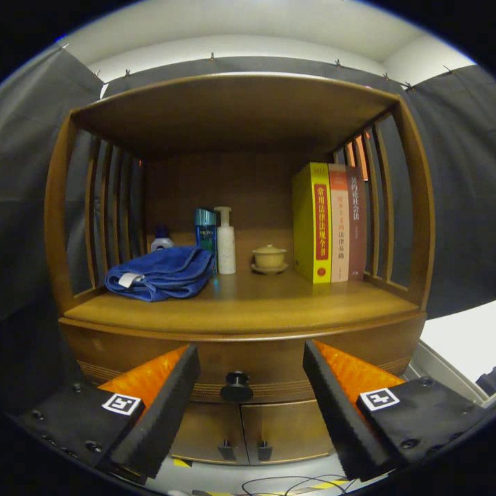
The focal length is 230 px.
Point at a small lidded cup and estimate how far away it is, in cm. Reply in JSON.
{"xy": [269, 258], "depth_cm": 56.7}
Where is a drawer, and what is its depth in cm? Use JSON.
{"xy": [245, 357], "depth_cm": 26.2}
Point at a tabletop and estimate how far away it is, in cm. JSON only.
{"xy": [245, 306], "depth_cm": 35.4}
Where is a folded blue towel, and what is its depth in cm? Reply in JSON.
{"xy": [162, 271], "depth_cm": 39.1}
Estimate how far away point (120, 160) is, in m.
0.461
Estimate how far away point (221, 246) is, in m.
0.596
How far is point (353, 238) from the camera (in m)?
0.472
